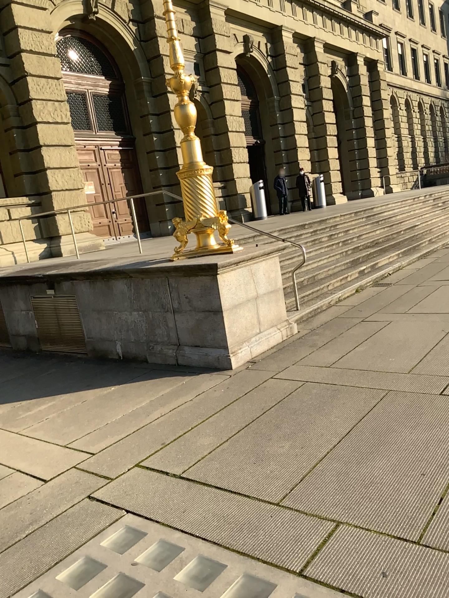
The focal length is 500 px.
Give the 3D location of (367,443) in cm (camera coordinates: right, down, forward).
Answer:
(90, 94, 310)

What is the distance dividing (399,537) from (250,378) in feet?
8.22

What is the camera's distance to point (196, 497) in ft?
9.29

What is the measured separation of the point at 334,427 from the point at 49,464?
201 cm

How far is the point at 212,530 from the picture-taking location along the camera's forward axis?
253 cm

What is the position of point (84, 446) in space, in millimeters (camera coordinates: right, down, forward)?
(-1046, 1156, 3738)

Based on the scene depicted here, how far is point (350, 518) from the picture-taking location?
95.0 inches

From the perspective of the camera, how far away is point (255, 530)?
2.46 m

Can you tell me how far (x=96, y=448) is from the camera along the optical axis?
367 cm

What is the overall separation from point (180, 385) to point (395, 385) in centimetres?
197

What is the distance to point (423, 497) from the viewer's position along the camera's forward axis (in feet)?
8.12

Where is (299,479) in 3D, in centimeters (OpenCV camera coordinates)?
(43, 107, 284)

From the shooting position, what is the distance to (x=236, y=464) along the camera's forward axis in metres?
3.12

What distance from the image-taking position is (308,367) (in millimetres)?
4719

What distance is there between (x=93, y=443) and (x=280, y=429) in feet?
4.65

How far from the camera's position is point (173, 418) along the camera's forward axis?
13.3 ft
